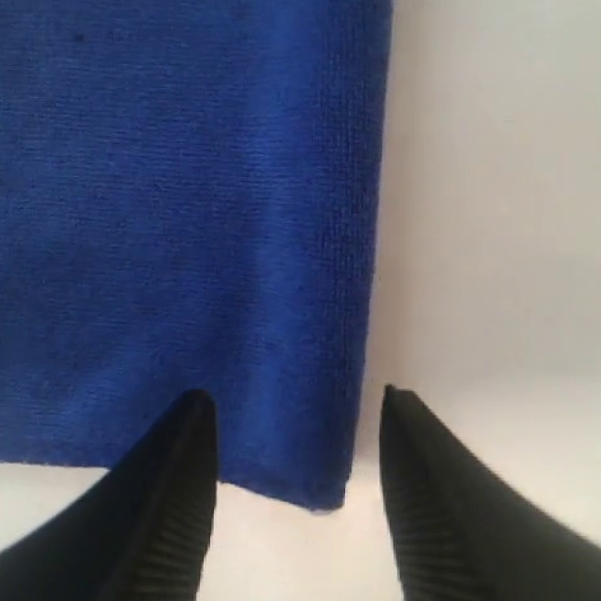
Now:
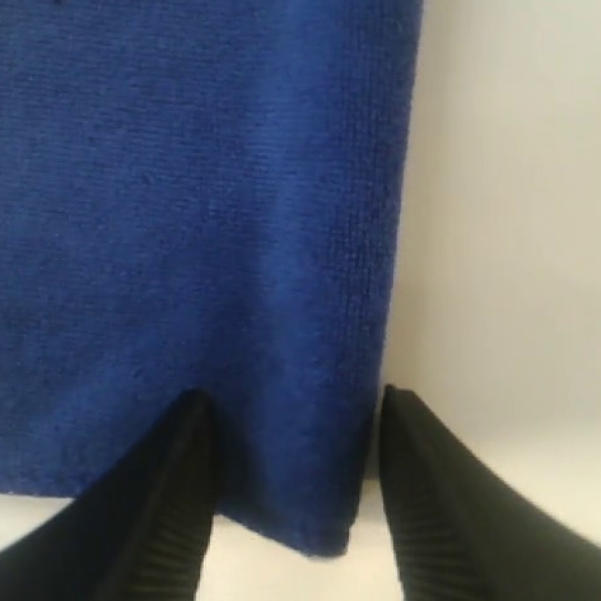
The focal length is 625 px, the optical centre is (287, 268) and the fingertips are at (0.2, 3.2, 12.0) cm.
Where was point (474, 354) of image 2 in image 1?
[455, 318]
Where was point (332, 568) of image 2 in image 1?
[333, 518]
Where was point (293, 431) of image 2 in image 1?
[291, 402]
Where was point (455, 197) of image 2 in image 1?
[434, 182]
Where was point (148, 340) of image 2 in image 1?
[162, 326]
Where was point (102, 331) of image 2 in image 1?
[122, 320]
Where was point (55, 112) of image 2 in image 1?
[79, 133]
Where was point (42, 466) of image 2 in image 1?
[72, 440]
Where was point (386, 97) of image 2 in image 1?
[360, 109]
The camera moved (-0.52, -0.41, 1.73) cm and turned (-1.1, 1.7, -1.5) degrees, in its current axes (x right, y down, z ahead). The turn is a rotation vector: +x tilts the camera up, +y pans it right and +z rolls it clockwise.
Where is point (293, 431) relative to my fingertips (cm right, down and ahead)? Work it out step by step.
Match in image 1: (291, 402)
Lens distortion: small
Corrected for the turn = (291, 402) rotated by (1.1, -1.7, 1.5) degrees = (269, 389)
Shift in y = 389 - 431 = -42 px
Pixels from centre = 389 - 268 = 121 px
Depth = (focal length · move down - pixels from centre · move ahead) / shift = (625 · (-0.41) - 121 · 1.73) / (-42) = (-256.25 - 209.33) / (-42) = -465.58 / (-42) = 11.1 cm
Right of the camera = (x - centre x) · depth / focal length = (293 - 287) · 11.1 / 625 = 0.1 cm
Down from the camera = (y - centre y) · depth / focal length = (431 - 268) · 11.1 / 625 = 2.9 cm
Offset = (right, down, depth) - fingertips = (0.1, 2.9, 11.1) - (0.2, 3.2, 12.0) = (-0.1, -0.3, -0.9) cm
Would the fingertips close on that exact spot? yes
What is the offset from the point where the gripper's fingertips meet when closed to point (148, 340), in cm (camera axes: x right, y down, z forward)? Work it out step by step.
Match in image 1: (162, 326)
Lens distortion: small
Corrected for the turn = (162, 326) rotated by (1.1, -1.7, 1.5) degrees = (141, 311)
Shift in y = 311 - 340 = -29 px
Pixels from centre = 311 - 268 = 43 px
Depth = (focal length · move down - pixels from centre · move ahead) / shift = (625 · (-0.41) - 43 · 1.73) / (-29) = (-256.25 - 74.39) / (-29) = -330.64 / (-29) = 11.4 cm
Right of the camera = (x - centre x) · depth / focal length = (148 - 287) · 11.4 / 625 = -2.5 cm
Down from the camera = (y - centre y) · depth / focal length = (340 - 268) · 11.4 / 625 = 1.3 cm
Offset = (right, down, depth) - fingertips = (-2.5, 1.3, 11.4) - (0.2, 3.2, 12.0) = (-2.7, -1.9, -0.6) cm
Would the fingertips close on that exact spot? no
